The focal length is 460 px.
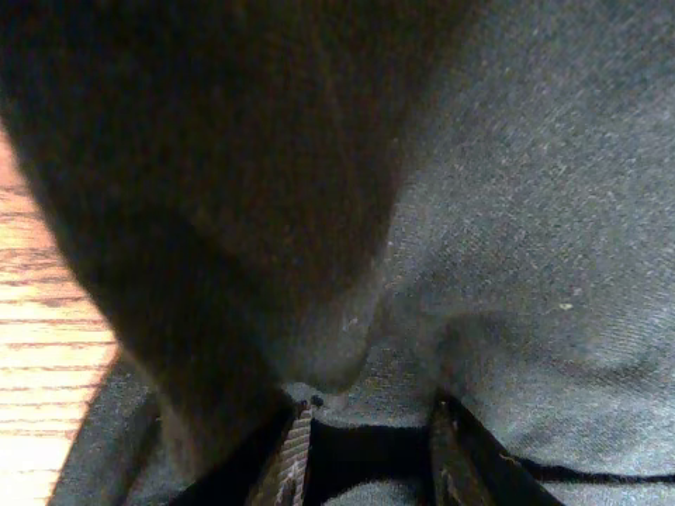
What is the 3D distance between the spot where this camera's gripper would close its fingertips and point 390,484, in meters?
0.018

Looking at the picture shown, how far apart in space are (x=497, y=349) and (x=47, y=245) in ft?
0.265

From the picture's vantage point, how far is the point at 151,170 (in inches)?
2.81

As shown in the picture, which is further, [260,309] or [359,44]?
[260,309]

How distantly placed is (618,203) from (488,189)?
0.067 ft

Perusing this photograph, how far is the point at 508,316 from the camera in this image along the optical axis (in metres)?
0.080

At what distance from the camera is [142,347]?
0.086 m

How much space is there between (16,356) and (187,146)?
60mm

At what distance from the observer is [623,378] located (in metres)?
0.082

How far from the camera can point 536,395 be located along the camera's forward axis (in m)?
0.087

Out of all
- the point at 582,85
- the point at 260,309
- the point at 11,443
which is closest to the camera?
the point at 582,85

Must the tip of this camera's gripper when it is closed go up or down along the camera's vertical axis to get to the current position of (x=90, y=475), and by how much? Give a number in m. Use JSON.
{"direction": "down", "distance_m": 0.018}

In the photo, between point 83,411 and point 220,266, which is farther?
point 83,411

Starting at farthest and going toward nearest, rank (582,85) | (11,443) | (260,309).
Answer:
(11,443) > (260,309) > (582,85)

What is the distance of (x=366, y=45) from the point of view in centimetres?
6.1

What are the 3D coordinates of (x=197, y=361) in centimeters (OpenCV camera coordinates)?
(-2.6, 2.0, 8.7)

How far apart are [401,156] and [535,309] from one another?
37 millimetres

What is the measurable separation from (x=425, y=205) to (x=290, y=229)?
0.022m

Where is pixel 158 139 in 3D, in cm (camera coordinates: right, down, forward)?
(-2.6, -1.7, 6.9)

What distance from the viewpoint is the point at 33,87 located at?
66 mm

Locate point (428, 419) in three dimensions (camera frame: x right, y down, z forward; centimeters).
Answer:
(1.9, 3.4, 9.3)

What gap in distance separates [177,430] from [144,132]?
0.060m

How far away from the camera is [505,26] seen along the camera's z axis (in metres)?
0.059

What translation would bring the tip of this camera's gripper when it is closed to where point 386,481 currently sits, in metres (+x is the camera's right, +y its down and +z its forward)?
(0.004, 0.016, 0.004)

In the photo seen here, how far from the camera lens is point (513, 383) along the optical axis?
0.284ft

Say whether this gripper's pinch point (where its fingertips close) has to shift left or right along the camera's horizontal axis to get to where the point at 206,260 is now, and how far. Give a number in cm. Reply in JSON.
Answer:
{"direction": "left", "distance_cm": 2.9}

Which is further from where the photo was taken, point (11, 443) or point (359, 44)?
point (11, 443)
